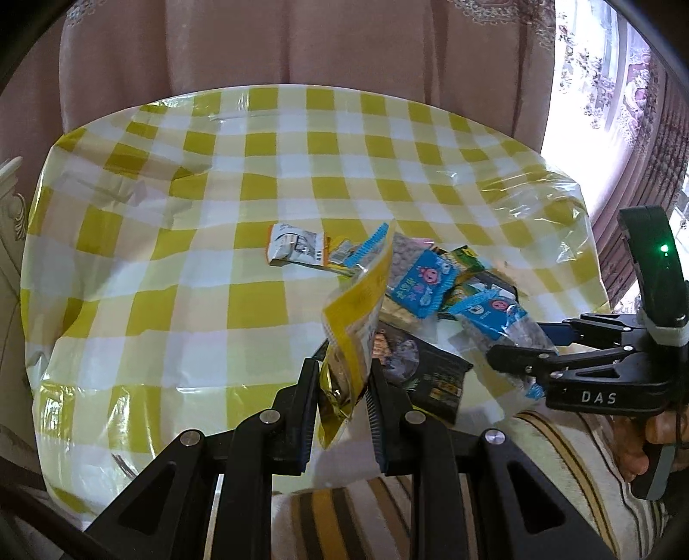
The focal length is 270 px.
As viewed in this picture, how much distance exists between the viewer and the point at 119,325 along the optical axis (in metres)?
0.196

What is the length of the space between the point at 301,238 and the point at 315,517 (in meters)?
0.250

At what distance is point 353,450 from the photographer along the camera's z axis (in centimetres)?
17.0

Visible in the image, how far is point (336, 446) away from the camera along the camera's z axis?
17.0 centimetres

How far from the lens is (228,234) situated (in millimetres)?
305

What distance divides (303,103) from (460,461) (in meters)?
0.564

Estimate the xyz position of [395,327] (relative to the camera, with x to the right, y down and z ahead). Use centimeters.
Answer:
(4.9, 2.7, 23.2)

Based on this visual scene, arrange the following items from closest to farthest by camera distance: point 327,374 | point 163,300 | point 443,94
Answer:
point 327,374 < point 163,300 < point 443,94

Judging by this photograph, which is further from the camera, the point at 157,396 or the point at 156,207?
the point at 156,207

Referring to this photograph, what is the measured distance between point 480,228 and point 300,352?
1.232ft

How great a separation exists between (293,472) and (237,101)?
565 mm

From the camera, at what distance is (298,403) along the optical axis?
0.275 feet

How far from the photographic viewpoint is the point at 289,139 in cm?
41.6

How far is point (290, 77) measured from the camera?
15.67 inches

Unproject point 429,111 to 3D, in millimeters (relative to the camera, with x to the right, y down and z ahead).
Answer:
(205, -425, 478)

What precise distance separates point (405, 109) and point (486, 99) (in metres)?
0.229

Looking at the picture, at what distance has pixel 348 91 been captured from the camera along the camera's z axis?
16.97 inches

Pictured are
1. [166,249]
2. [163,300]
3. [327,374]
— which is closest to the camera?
[327,374]

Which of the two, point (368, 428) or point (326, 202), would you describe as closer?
point (368, 428)

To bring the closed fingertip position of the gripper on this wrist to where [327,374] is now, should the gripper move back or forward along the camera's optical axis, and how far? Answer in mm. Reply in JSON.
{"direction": "back", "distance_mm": 33}

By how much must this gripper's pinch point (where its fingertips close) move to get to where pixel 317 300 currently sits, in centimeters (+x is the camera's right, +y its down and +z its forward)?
(-2.2, -3.1, 12.5)

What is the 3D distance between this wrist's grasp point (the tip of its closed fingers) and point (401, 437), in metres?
0.063

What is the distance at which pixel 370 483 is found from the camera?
0.128m

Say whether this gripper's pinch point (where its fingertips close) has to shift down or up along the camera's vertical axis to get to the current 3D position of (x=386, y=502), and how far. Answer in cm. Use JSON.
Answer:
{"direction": "down", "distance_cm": 7.5}

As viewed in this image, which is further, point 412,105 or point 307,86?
point 412,105

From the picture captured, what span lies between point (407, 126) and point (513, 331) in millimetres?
499

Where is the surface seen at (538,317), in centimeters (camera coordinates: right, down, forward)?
(26.8, 2.7, 28.7)
